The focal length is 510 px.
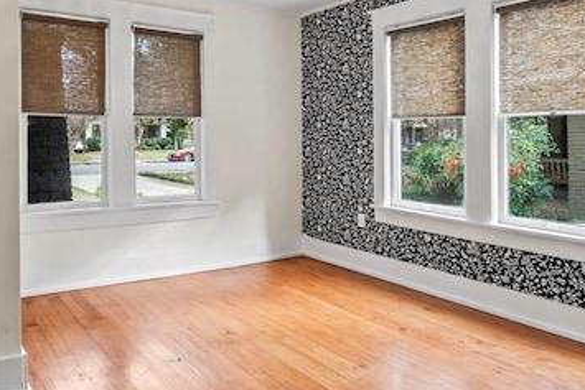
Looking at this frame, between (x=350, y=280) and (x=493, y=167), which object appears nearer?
(x=493, y=167)

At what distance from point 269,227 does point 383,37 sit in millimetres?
2226

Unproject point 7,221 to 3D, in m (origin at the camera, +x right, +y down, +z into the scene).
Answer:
(-1.37, 0.13, 2.27)

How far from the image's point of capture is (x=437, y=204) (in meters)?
4.54

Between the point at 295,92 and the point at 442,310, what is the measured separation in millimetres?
2631

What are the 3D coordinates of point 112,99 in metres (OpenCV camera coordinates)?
(-1.56, -0.83, 4.16)

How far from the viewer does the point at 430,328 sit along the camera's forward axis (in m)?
3.75

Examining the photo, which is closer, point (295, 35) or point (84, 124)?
point (84, 124)

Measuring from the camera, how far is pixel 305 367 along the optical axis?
301cm

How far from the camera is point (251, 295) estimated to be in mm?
4241

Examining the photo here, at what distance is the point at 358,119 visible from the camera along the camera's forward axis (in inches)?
195

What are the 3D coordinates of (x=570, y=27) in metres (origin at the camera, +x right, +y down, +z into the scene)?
(1.77, -1.11, 3.55)

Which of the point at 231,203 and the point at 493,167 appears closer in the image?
the point at 493,167

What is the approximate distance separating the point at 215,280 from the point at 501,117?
267 cm

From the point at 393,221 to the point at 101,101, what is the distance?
109 inches

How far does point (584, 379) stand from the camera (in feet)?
10.3

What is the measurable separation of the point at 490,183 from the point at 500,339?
1105mm

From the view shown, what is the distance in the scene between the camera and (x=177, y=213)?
15.4 ft

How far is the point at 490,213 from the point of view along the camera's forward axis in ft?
13.4

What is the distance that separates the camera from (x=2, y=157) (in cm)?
222

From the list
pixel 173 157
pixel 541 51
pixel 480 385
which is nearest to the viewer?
pixel 480 385

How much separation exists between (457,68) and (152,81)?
8.44 ft

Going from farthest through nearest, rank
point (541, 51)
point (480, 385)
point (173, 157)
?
point (173, 157) > point (541, 51) > point (480, 385)
